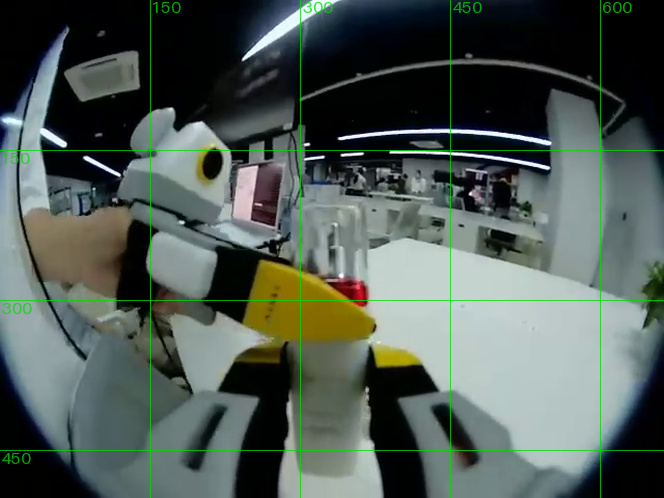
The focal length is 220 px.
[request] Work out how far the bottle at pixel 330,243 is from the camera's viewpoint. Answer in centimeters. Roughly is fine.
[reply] 10 cm
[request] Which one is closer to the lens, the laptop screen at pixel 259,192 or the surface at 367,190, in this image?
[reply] the laptop screen at pixel 259,192
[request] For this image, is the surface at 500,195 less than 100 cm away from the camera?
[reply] no
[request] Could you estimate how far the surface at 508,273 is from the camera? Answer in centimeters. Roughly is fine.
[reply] 66 cm
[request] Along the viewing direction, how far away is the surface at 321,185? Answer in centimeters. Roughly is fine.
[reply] 374 cm
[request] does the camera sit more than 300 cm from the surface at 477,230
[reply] no
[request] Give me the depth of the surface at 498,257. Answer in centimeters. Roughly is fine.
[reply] 251 cm
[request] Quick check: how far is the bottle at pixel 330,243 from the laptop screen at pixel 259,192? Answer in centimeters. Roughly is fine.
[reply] 67 cm
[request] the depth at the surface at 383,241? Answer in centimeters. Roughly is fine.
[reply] 210 cm
